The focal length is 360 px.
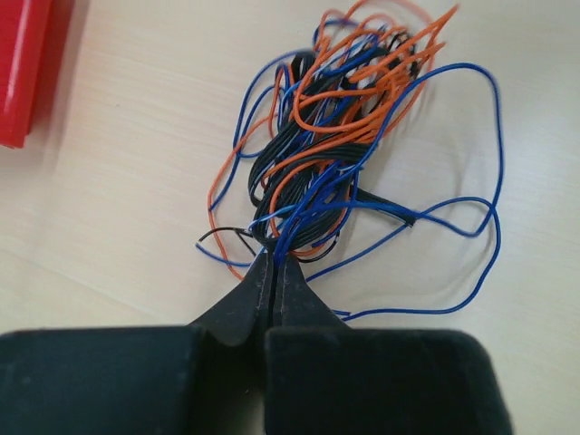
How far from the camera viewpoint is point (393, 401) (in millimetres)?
29

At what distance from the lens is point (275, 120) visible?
7.54 inches

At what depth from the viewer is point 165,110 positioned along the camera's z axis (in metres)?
0.206

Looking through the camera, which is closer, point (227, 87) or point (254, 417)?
point (254, 417)

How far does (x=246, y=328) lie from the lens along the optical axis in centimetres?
7.4

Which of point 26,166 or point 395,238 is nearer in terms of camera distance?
point 395,238

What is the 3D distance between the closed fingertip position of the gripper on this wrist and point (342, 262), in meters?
0.046

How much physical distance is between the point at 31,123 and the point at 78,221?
73 millimetres

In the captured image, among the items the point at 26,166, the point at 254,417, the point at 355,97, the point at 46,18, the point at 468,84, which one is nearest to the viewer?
the point at 254,417

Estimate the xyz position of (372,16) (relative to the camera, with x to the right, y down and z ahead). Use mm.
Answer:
(42, -108, 184)

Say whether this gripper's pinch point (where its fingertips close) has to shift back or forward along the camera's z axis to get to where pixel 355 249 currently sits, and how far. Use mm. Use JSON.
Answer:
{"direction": "forward", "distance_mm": 33}

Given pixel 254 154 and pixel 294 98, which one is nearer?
pixel 294 98

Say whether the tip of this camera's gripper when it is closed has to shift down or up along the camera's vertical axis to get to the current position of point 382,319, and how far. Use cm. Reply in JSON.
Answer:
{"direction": "down", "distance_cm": 3.3}

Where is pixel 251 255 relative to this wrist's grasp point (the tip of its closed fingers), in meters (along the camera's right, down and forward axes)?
(-0.016, 0.001, 0.043)

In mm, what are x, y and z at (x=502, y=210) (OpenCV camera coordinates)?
(101, -6, 169)

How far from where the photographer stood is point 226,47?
0.655 ft

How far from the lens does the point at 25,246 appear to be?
221 mm

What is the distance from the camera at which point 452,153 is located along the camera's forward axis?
0.572 feet

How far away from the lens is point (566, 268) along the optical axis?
0.163 metres

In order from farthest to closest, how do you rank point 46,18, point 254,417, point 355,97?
point 46,18, point 355,97, point 254,417

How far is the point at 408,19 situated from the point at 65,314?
0.257 meters

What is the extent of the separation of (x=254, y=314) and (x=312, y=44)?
0.524ft

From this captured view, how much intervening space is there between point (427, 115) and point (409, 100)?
0.47 inches

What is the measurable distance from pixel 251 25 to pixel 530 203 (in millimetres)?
172

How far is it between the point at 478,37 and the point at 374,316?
14.8cm

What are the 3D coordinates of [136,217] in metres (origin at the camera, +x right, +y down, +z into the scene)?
(-0.091, -0.003, 0.207)

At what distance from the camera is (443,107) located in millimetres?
176
